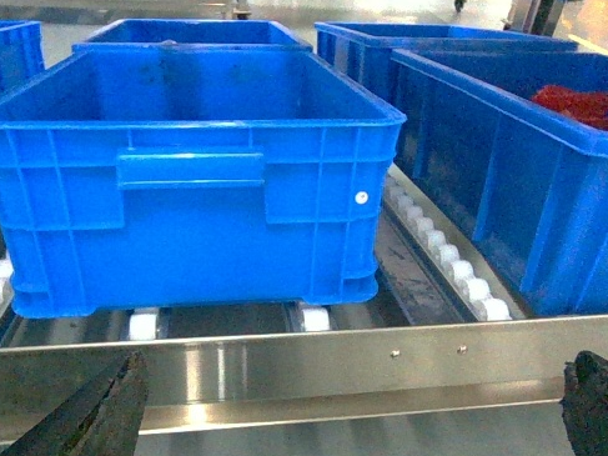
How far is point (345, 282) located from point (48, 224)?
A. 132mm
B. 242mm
B
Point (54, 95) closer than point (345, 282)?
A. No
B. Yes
A
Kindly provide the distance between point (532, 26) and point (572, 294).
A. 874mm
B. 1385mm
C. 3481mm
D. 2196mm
A
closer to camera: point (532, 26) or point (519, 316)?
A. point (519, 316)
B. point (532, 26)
A
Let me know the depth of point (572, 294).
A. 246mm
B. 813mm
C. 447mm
C
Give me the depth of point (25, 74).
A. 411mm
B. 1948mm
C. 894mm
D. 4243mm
C
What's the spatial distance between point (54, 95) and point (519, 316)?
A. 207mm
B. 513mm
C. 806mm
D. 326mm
B
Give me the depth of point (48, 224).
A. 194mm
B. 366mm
B
